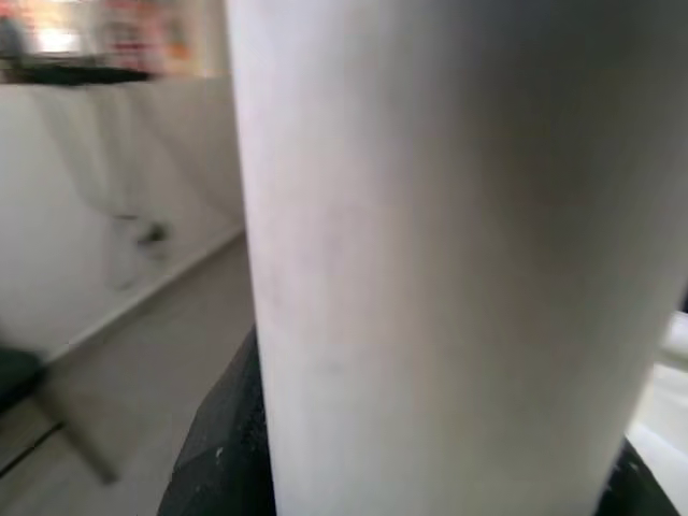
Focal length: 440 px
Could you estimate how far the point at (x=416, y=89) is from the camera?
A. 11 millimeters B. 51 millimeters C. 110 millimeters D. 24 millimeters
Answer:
B. 51 millimeters
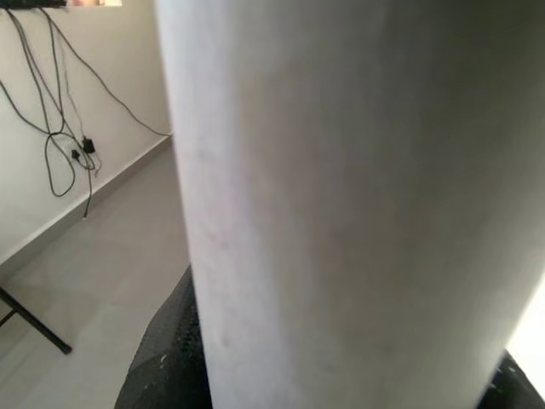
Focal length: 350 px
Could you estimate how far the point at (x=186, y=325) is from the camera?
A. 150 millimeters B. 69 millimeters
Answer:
B. 69 millimeters
